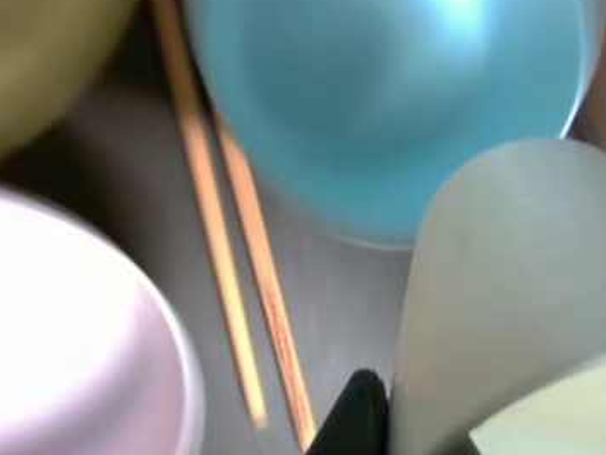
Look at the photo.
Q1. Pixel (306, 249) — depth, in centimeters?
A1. Pixel (306, 249) has a depth from the camera of 20.5 centimeters.

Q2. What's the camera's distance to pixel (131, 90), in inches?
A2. Pixel (131, 90) is at a depth of 7.1 inches.

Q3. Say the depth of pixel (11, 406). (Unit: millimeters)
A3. The range from the camera to pixel (11, 406) is 192 millimeters.

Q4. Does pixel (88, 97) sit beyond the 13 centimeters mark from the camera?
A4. yes

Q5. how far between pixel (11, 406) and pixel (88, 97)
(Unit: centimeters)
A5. The distance separating pixel (11, 406) and pixel (88, 97) is roughly 10.0 centimeters.

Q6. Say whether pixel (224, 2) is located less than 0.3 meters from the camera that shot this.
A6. yes

